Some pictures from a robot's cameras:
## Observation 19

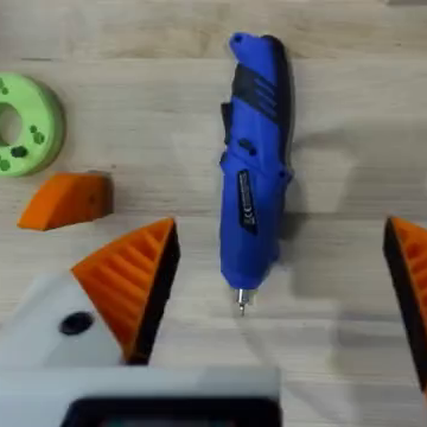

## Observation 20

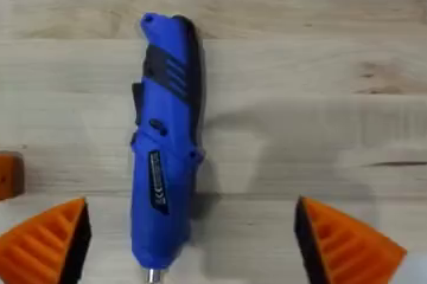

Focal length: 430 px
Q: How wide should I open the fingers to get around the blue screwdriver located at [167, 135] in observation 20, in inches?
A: About 2.2 in
